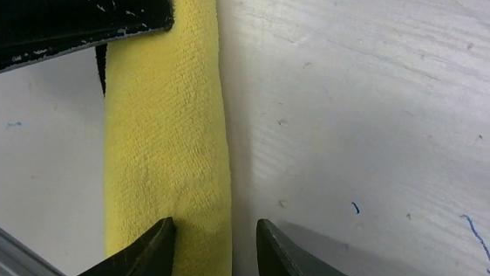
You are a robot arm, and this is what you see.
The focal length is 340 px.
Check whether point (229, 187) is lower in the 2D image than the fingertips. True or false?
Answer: False
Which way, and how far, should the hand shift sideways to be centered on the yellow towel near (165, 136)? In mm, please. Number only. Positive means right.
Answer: -21
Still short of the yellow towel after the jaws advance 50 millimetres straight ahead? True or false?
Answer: False
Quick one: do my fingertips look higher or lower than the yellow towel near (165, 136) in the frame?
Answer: Lower
